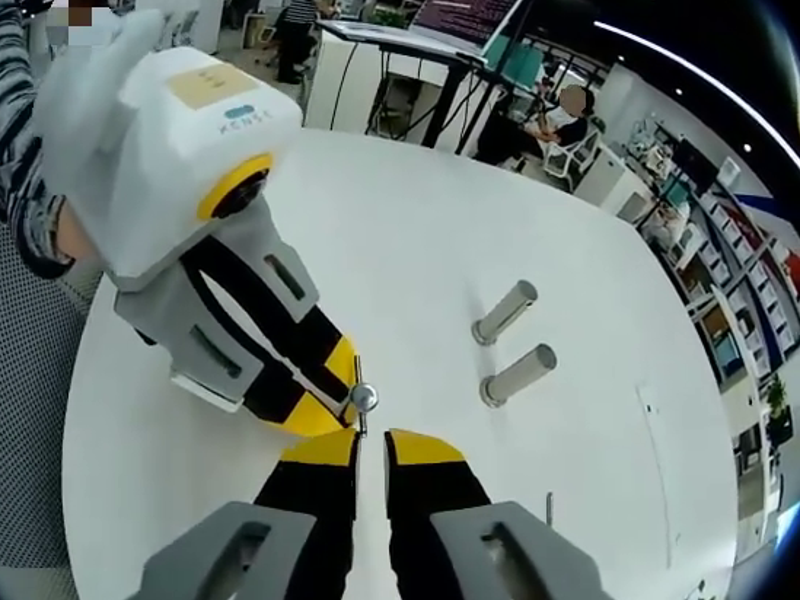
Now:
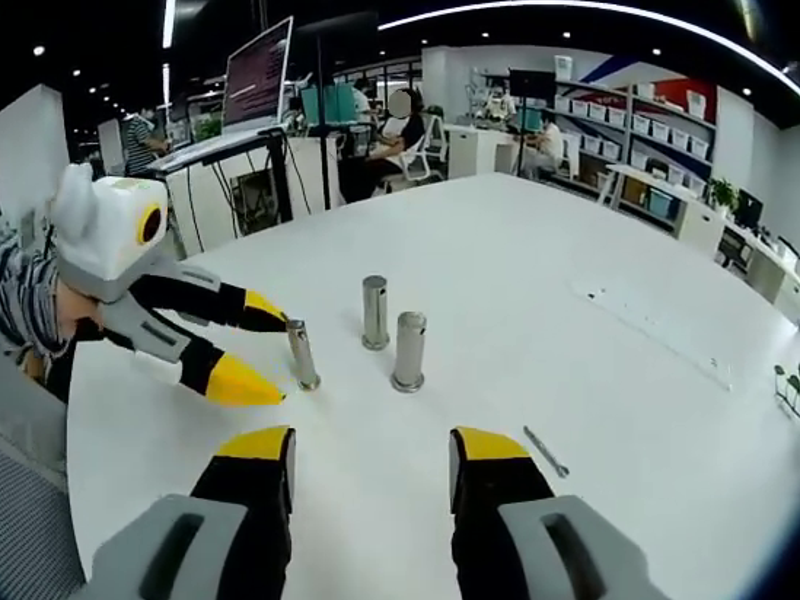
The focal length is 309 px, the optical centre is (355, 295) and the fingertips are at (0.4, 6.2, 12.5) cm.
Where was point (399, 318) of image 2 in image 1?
[538, 346]
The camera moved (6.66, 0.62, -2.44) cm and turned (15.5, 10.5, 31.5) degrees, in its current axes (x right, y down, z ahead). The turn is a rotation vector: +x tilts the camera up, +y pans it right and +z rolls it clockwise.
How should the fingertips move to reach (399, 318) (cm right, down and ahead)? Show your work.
Same point in image 1: (538, 346)
Lens distortion: too large to triangulate
Estimated depth: about 20.5 cm
Right of the camera = (x - centre x) * depth / focal length = (399 - 355) * 20.5 / 309 = 2.9 cm
Down from the camera = (y - centre y) * depth / focal length = (318 - 295) * 20.5 / 309 = 1.5 cm
From the fingertips = (right, down, depth) - fingertips = (2.9, 1.5, 20.5) - (0.4, 6.2, 12.5) = (2.5, -4.7, 8.0) cm
Would closing now pinch that exact spot? no
